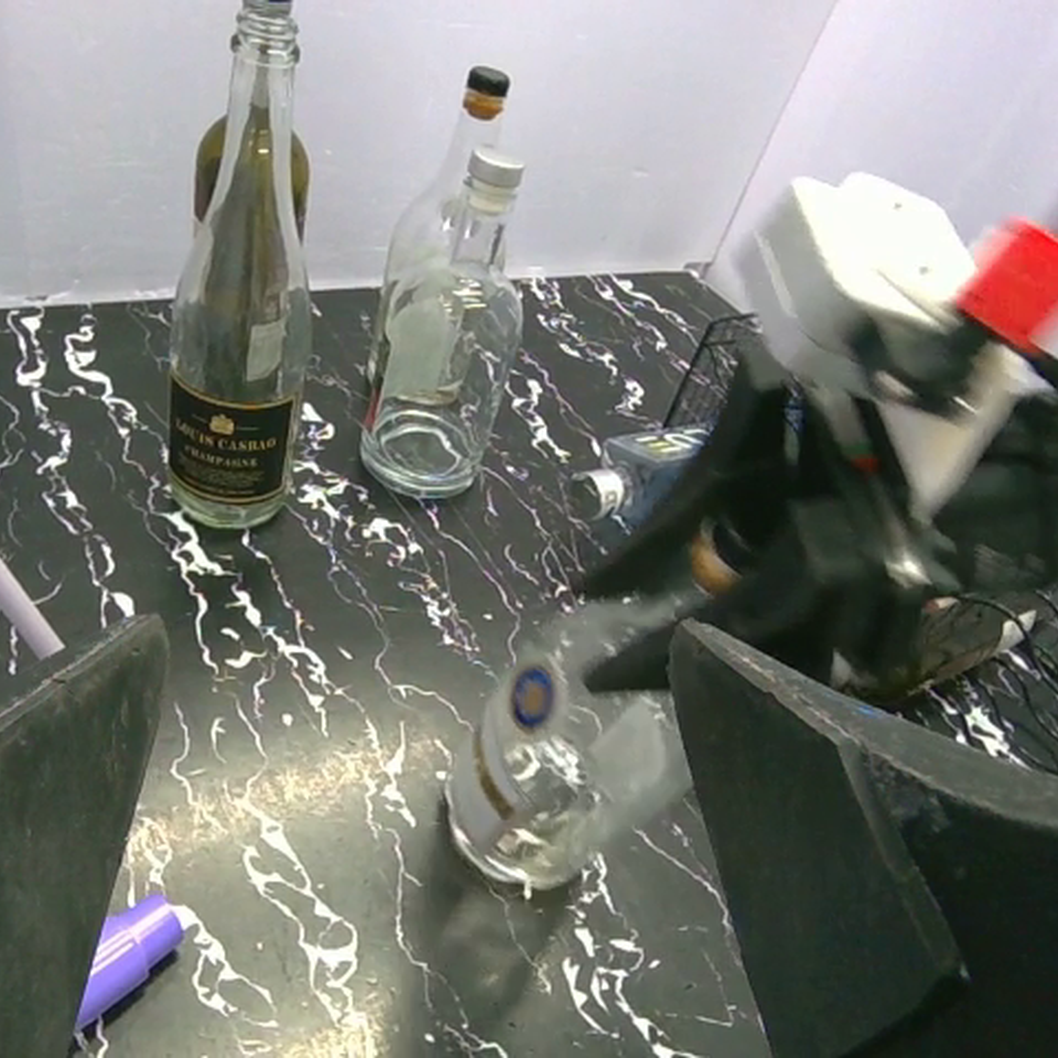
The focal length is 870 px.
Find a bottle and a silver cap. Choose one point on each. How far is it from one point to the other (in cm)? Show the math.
Bottle: pixel (241, 314), depth ~ 47.3 cm
Silver cap: pixel (492, 166), depth ~ 50.2 cm
Offset in the image plane ~ 16.9 cm
Depth offset = 50.2 - 47.3 = 2.9 cm
Distance = sqrt(offset in the image plane**2 + depth offset**2) = sqrt(16.9**2 + 2.9**2) = 17.1 cm
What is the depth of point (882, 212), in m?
0.192
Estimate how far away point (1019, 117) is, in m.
0.756
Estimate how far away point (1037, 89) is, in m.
0.741
